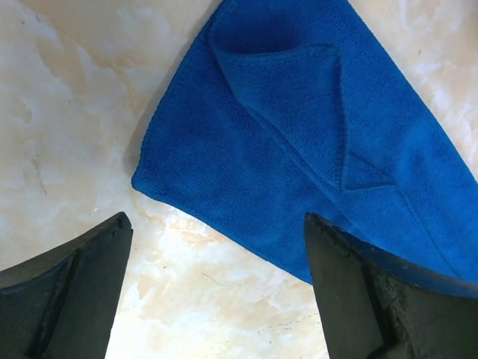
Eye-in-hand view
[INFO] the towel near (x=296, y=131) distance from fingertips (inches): 3.4
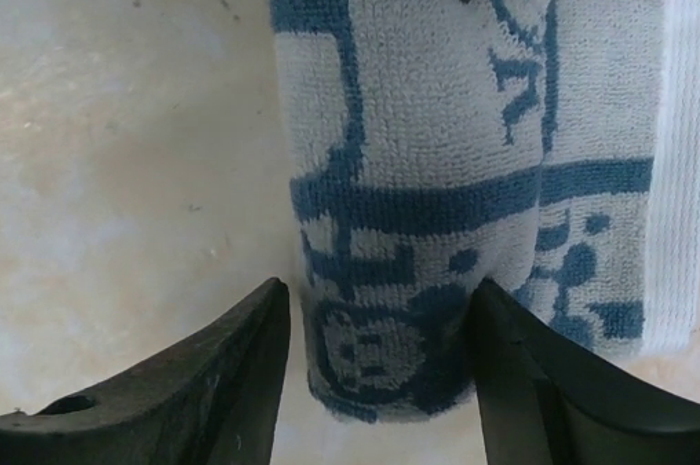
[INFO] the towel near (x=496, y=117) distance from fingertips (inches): 2.2
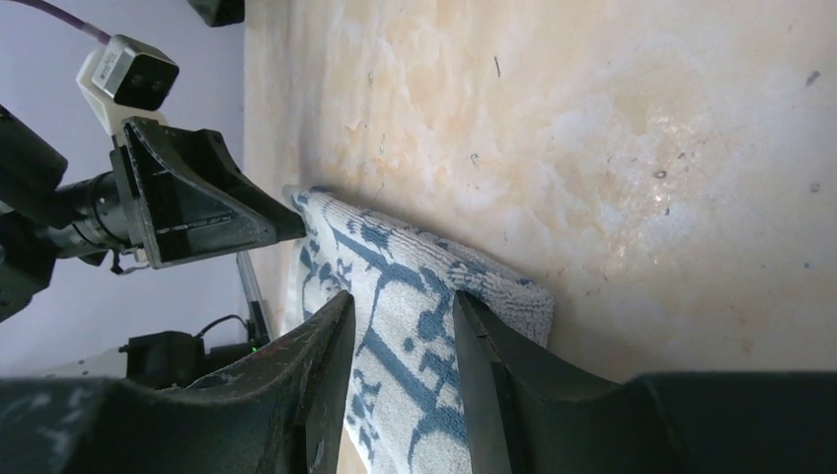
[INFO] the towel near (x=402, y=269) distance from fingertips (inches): 1.2
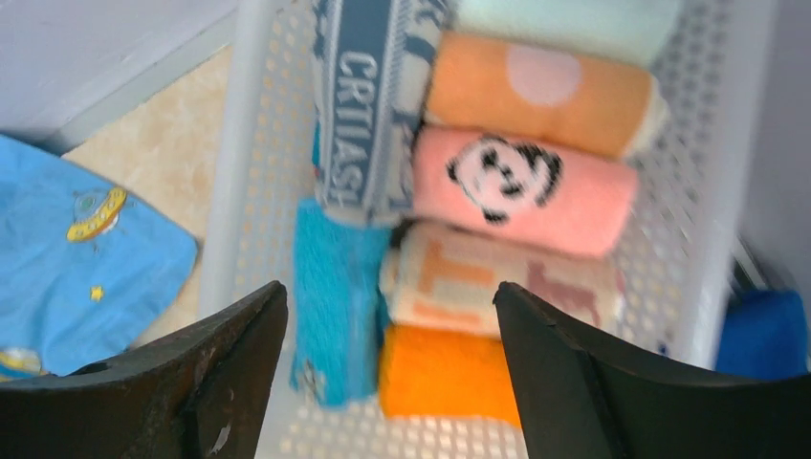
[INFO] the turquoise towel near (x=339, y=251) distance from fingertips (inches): 4.5
